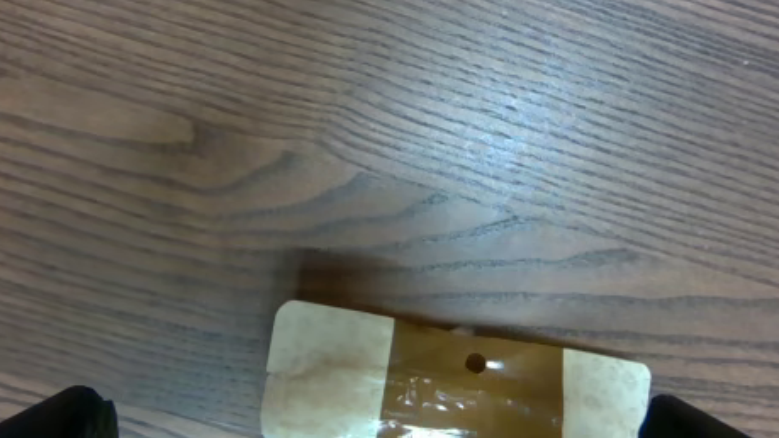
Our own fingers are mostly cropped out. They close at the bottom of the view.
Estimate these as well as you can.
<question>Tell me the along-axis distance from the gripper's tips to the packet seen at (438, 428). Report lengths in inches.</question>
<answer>2.9</answer>
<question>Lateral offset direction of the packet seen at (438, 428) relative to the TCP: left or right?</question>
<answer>right</answer>
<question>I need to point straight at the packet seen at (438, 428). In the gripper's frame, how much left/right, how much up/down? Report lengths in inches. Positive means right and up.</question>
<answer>(1.0, -3.1)</answer>
